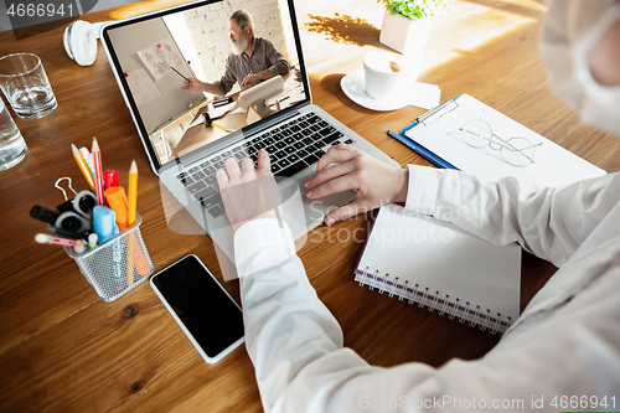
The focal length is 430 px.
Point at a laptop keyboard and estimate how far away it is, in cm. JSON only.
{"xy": [279, 149], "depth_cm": 66.1}
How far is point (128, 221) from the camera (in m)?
0.454
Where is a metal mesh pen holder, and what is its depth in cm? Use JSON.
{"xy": [115, 263], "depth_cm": 47.4}
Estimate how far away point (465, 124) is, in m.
0.753
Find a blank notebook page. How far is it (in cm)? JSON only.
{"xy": [443, 261], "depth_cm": 53.5}
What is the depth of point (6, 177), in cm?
62.7
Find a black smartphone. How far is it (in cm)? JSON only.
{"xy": [200, 308], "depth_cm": 49.3}
